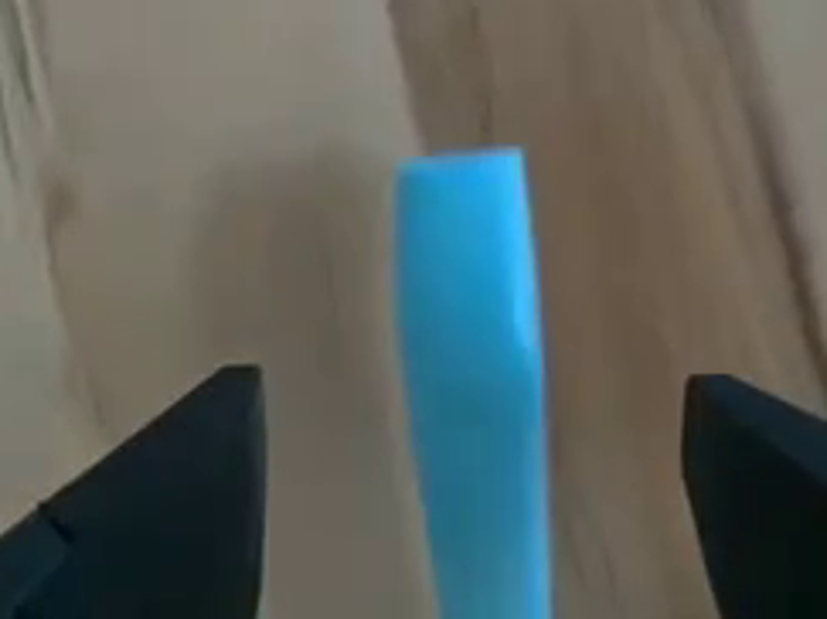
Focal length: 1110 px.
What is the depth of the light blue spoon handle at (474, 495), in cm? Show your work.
Actual span ≈ 1.3 cm
Endpoints: (423, 499), (545, 490)
Apparent span = √((545 − 423)² + (499 − 490)²) = 122 px
Depth = focal length × actual span ÷ apparent span = 1110 × 1.3 ÷ 122 = 11.8 cm
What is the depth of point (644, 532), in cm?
13.3
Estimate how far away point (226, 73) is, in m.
0.134
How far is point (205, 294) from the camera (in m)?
0.137
